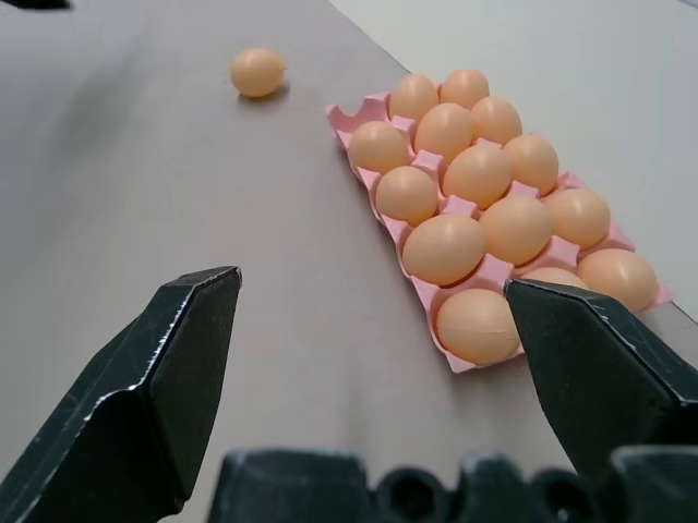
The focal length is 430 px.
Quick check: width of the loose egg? 46 mm.
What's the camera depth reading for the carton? 233 mm.
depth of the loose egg 358 mm.
